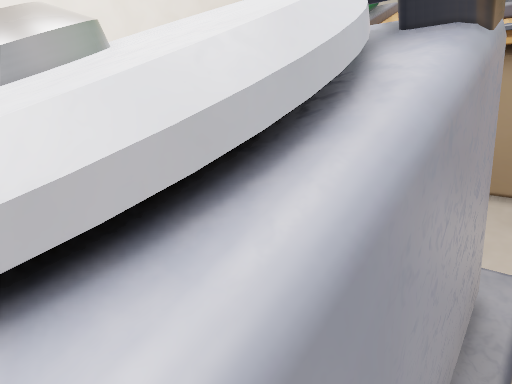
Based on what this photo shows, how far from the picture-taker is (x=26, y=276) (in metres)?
0.27

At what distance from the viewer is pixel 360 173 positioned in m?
0.29

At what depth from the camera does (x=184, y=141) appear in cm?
24.5

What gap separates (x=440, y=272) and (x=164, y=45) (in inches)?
19.54

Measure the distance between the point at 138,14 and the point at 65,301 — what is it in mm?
3825

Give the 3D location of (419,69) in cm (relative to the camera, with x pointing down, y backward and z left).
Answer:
(-16.3, -44.2, -21.7)

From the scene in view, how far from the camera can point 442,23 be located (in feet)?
1.97

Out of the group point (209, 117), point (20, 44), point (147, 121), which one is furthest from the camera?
point (20, 44)

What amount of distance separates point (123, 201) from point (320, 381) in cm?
18.9

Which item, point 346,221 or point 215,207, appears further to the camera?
point 215,207

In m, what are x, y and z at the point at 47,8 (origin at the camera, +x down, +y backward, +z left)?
(-0.370, -0.670, 0.420)

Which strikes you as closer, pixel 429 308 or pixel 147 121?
pixel 147 121

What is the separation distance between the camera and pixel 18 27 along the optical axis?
1.982ft

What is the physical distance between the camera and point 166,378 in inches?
6.71

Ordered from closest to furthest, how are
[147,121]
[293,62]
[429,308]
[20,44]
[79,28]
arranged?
[147,121] < [293,62] < [429,308] < [20,44] < [79,28]

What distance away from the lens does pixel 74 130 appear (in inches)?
8.62

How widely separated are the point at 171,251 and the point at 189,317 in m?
0.07

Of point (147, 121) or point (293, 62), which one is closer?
point (147, 121)

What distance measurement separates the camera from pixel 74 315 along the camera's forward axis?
0.22m

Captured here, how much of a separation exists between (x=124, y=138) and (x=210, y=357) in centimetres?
14.8

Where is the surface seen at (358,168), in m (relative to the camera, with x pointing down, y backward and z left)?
(-0.021, -0.294, -0.091)

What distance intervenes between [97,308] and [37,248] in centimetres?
5.4

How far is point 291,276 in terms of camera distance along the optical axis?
221mm
